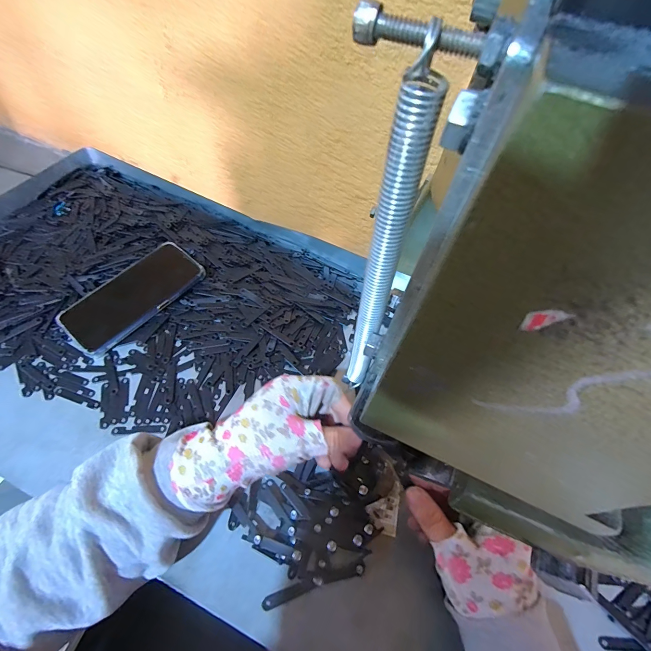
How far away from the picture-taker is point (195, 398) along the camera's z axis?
1.211 feet

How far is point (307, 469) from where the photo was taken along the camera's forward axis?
32.9cm

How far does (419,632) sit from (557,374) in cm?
32.4

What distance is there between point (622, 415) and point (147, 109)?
5.924 ft

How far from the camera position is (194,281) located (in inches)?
17.22

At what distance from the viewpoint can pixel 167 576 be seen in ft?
0.922

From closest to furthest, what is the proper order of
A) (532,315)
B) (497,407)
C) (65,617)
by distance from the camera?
(532,315) → (497,407) → (65,617)

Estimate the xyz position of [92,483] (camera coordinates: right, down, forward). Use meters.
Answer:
(-0.171, 0.116, 0.249)

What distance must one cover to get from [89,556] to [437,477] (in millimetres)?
240

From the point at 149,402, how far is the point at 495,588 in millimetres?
342

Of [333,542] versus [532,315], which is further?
[333,542]

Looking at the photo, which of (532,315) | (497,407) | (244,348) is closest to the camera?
(532,315)

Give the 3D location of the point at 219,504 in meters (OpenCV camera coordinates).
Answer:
(-0.084, 0.142, 0.269)

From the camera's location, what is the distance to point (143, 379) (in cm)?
37.5

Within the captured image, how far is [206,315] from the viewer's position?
1.384 feet

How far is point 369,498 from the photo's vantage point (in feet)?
1.036

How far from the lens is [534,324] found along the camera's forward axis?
6.4 centimetres

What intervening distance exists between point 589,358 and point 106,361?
17.34 inches

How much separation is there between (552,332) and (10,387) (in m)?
0.484

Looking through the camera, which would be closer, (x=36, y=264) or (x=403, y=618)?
(x=403, y=618)

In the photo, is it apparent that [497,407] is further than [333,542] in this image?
No

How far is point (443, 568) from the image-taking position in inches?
9.34

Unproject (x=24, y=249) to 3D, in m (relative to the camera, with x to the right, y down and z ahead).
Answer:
(-0.401, -0.101, 0.450)
